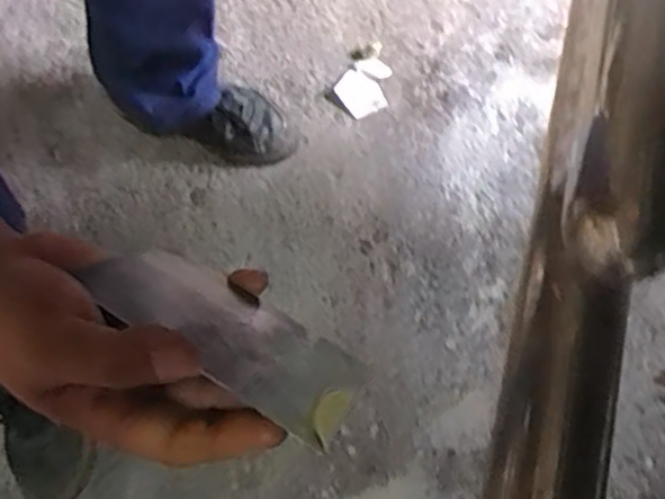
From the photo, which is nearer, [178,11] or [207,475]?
[178,11]

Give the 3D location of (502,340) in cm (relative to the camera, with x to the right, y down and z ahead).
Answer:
(22.0, 11.8, 92.1)

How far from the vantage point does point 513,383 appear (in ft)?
1.56

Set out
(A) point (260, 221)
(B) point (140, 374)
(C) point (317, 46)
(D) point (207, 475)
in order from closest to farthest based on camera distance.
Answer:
(B) point (140, 374), (D) point (207, 475), (A) point (260, 221), (C) point (317, 46)

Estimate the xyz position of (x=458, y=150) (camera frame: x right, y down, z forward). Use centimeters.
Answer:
(18.1, -14.2, 102.0)

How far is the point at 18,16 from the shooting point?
1.10 m

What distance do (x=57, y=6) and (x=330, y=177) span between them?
51.9 cm

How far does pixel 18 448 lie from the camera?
80.0cm

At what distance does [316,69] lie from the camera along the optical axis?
105.8 centimetres

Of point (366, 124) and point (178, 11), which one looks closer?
point (178, 11)

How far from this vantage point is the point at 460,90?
3.438 feet

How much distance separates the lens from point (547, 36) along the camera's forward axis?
1085 mm

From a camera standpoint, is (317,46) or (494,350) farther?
(317,46)

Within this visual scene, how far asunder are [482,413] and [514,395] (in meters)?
0.44

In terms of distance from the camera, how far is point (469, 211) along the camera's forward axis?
0.99 meters

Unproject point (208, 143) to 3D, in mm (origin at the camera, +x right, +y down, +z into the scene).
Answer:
(-177, -151, 1017)

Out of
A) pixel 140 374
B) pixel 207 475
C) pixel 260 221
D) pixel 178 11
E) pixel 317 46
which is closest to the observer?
pixel 140 374

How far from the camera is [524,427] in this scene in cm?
46.1

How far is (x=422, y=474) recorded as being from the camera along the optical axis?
87.5 centimetres

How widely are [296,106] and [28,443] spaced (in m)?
0.57

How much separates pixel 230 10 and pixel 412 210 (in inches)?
16.86

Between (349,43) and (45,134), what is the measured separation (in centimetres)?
46.2

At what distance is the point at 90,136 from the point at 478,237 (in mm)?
569
